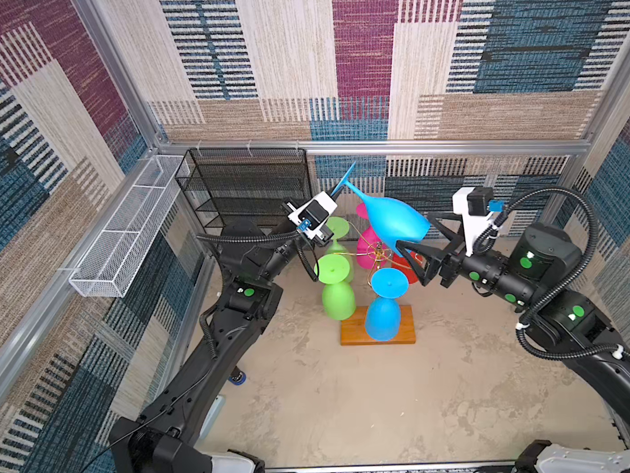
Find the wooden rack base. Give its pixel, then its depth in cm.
(351, 334), 96.9 cm
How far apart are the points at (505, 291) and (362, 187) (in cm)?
71.6
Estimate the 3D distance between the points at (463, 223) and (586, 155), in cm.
76.4
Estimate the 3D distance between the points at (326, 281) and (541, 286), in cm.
39.9
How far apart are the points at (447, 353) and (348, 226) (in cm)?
45.8
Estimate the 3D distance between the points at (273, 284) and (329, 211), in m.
0.149
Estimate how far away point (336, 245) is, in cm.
82.9
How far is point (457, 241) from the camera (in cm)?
49.8
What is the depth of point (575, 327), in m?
0.432
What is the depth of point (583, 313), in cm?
44.2
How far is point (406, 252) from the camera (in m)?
0.529
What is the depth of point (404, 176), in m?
1.068
